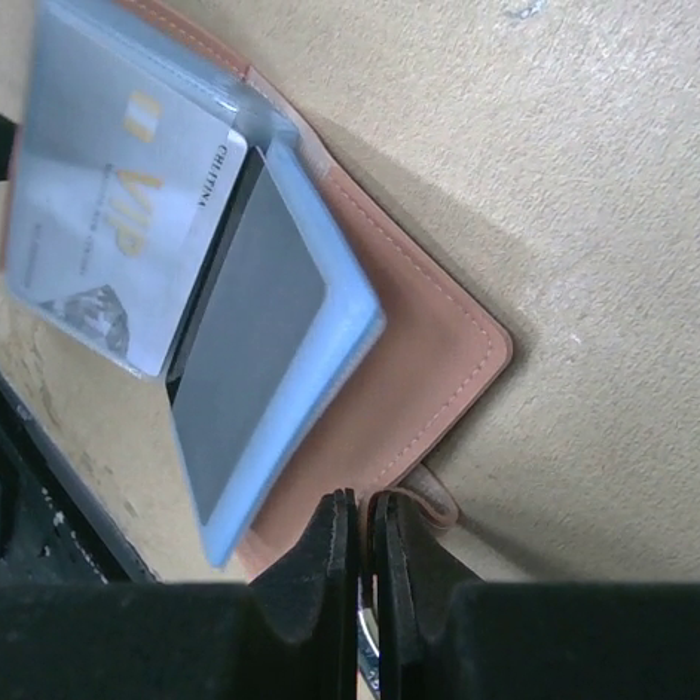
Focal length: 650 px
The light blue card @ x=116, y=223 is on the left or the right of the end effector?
left
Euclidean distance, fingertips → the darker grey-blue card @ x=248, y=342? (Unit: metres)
0.052 metres
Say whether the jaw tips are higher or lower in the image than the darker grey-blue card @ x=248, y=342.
lower
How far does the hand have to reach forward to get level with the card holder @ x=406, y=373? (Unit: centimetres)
2.4 centimetres
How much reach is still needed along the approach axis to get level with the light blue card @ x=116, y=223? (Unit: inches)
2.8 inches
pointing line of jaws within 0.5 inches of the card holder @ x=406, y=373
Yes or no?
no
